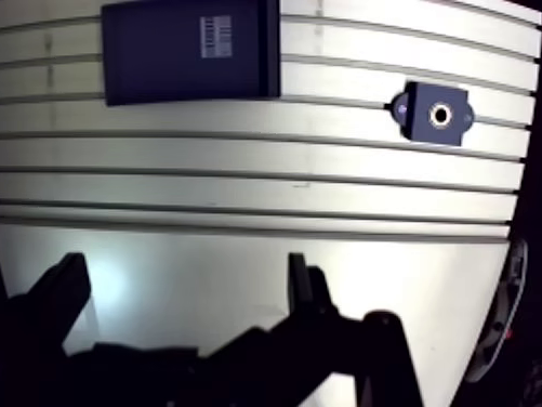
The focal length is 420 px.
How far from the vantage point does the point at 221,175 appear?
0.530 m

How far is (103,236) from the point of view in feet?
1.749

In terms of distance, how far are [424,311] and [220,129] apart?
0.409m

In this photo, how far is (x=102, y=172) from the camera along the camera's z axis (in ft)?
1.709

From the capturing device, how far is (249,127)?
50.6cm

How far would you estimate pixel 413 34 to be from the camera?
18.78 inches

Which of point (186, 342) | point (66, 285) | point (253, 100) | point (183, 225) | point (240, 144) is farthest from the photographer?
point (186, 342)

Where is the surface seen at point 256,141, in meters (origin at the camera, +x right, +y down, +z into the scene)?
(-0.017, -0.077, 0.513)

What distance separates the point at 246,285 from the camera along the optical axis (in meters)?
0.571

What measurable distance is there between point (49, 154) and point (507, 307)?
74.1 cm

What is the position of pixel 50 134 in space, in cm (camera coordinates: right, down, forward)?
(-29.8, -9.5, 50.1)

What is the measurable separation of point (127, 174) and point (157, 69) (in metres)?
0.144

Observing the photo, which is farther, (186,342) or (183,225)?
(186,342)

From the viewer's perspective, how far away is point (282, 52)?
1.562ft

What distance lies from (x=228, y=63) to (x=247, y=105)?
5.7 cm

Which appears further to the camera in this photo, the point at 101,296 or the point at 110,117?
the point at 101,296

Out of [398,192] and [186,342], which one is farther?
[186,342]

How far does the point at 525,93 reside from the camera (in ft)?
1.654

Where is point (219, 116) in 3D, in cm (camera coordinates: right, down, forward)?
(-6.3, -10.7, 50.1)

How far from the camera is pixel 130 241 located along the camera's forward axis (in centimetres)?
53.8

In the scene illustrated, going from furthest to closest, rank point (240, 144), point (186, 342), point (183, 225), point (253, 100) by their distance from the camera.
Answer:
point (186, 342), point (183, 225), point (240, 144), point (253, 100)

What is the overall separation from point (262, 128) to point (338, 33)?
152 millimetres

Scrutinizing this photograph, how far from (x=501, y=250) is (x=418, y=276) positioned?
0.144 m
